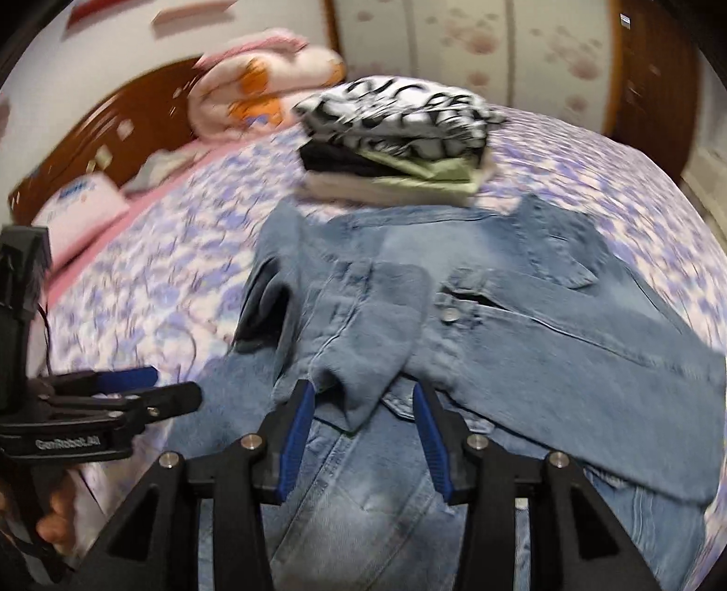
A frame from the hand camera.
I want to know how far the surface at [377, 266] is from the camera. I need it in cm.
30.5cm
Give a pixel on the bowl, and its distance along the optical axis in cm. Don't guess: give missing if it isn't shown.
missing
Checking: how far is the surface at [280, 389] from my camera right now? I need it in cm.
21.1cm
